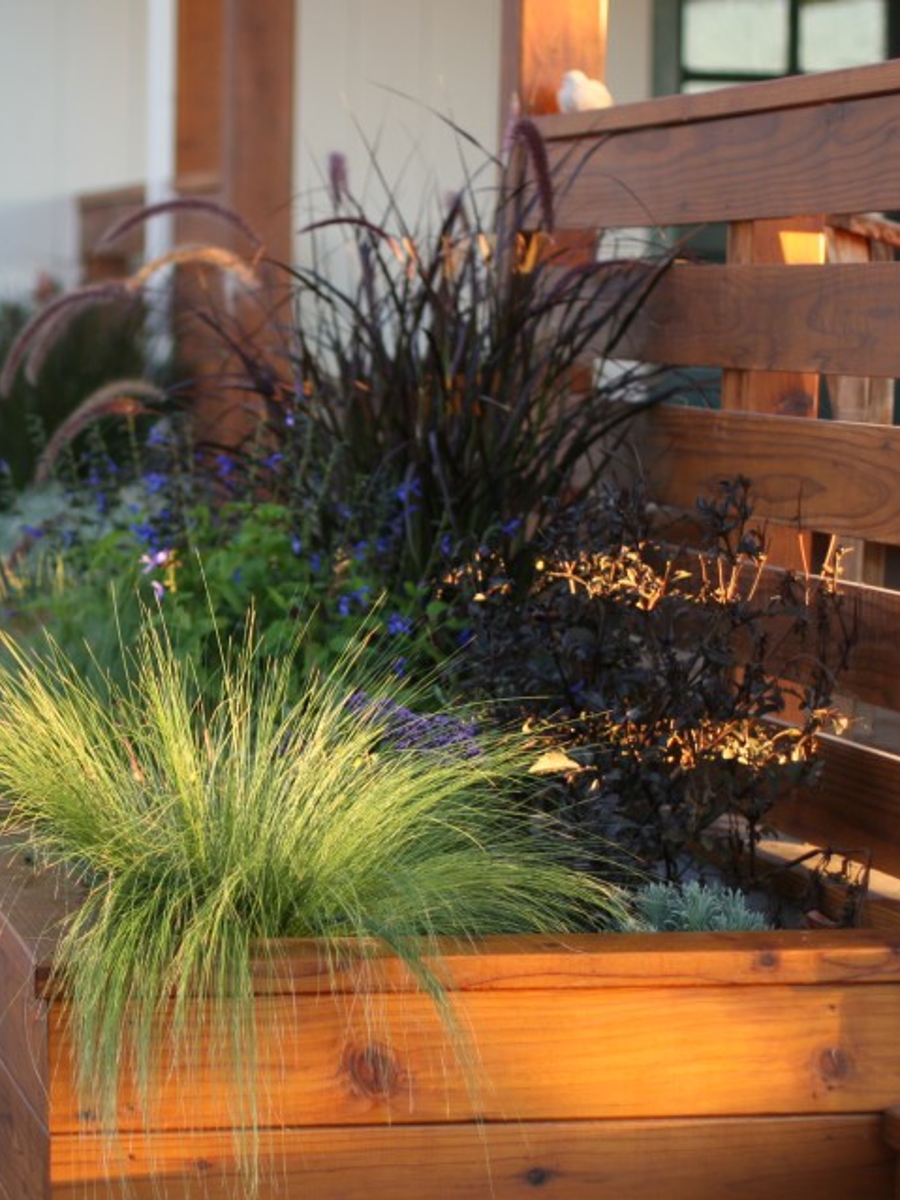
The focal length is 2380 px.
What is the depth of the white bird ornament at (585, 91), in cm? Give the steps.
Edges: (555, 96), (613, 96)
Physical size ≈ 8.5 cm
Size in pixels = 613 - 555 = 58 px
Distance from the camera = focal length · physical size / size in pixels = 2380 · 8.5 / 58 = 348.8 cm
